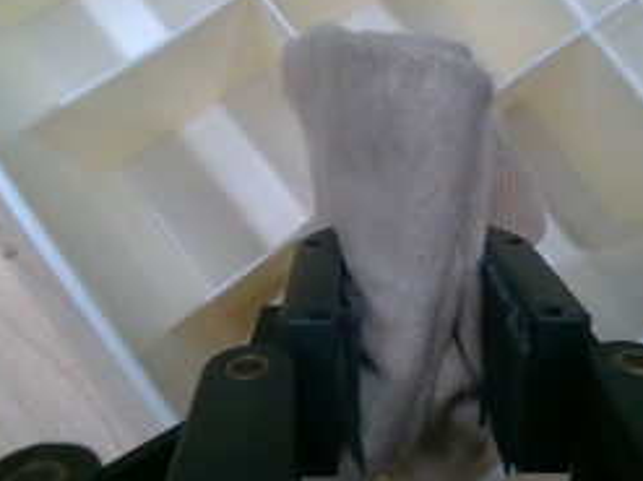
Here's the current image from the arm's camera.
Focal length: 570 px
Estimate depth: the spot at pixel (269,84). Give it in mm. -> Around 184 millimetres.
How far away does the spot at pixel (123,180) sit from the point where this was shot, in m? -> Around 0.178 metres.
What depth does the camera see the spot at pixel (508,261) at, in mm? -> Around 84 millimetres.
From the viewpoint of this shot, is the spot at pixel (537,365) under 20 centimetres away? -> Yes.
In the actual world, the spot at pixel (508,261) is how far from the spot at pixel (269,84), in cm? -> Around 12.2 centimetres.
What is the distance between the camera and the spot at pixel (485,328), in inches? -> Around 3.4 inches.
